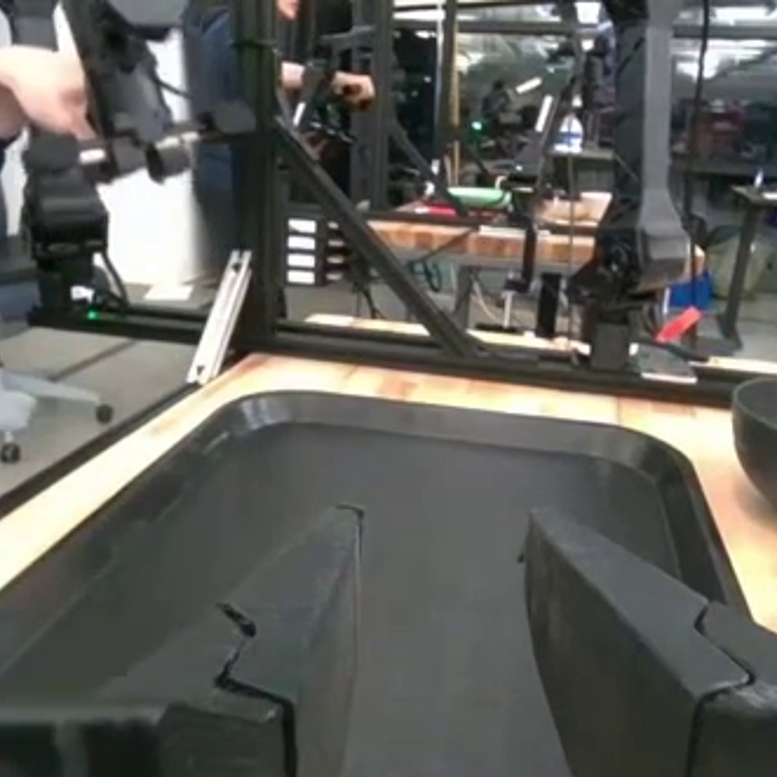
gap fingertips the tray at 454,773: 9.5 inches.
